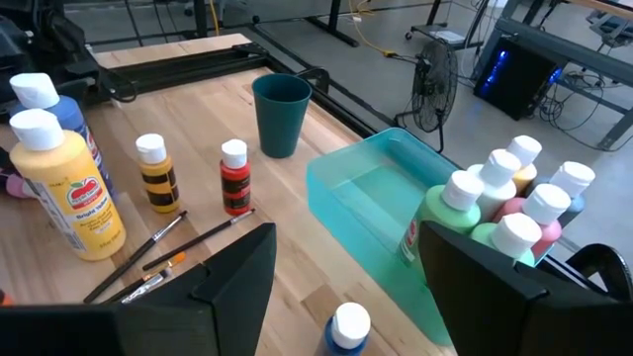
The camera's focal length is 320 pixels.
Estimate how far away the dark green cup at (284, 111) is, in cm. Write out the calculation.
Actual size: about 12.2 cm
Opposite edges: (279, 73), (291, 155)
Apparent size = sqrt((291 - 279)^2 + (155 - 73)^2) = 83 px
Depth = focal length * actual size / apparent size = 320 * 12.2 / 83 = 47.0 cm
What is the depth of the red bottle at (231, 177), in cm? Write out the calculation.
Actual size: about 3.2 cm
Opposite edges: (221, 177), (249, 177)
Apparent size = 249 - 221 = 28 px
Depth = focal length * actual size / apparent size = 320 * 3.2 / 28 = 36.6 cm
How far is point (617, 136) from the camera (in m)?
2.418
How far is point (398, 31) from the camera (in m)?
3.645
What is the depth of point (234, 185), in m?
0.370
